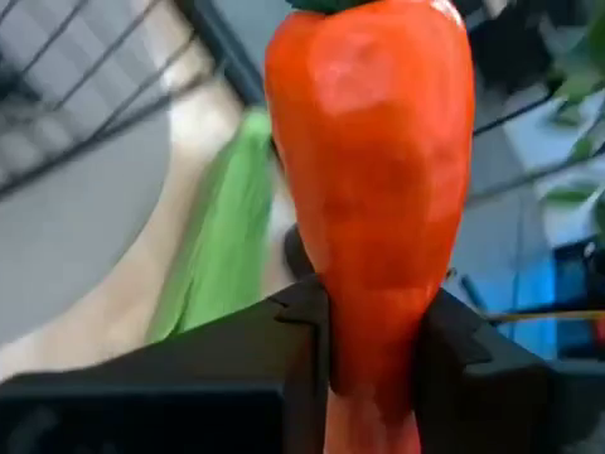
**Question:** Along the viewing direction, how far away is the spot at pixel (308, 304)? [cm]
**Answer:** 8.5 cm from the camera.

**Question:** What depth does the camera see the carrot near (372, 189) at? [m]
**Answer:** I'd estimate 0.071 m.

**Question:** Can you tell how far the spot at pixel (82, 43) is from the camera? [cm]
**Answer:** The depth is 31.4 cm.

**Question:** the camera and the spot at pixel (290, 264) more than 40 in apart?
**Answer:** No.

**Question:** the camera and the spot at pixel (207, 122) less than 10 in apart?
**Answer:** No.

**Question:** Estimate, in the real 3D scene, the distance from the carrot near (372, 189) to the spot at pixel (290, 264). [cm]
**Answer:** About 32.6 cm, straight-line.

